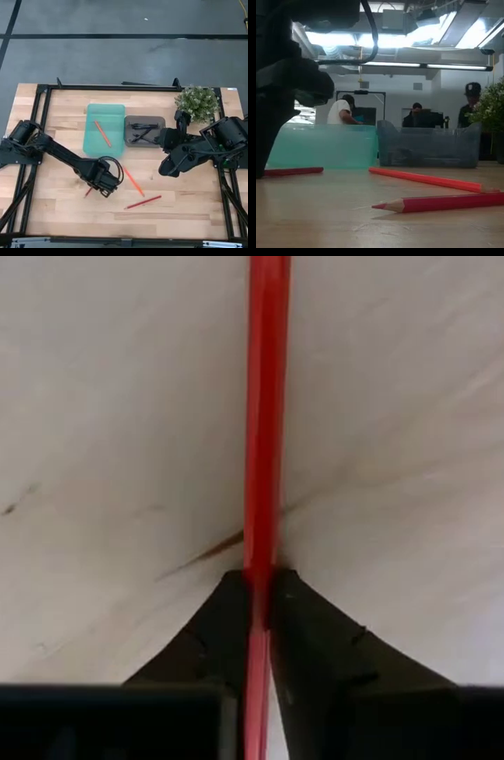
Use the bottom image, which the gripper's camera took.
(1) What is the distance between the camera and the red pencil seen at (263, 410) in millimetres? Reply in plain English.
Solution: From the lens, the red pencil seen at (263, 410) is about 87 millimetres away.
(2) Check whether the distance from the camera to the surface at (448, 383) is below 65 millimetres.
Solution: No.
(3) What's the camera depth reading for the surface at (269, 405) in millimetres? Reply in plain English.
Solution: Looking through the camera, the surface at (269, 405) is about 87 millimetres away.
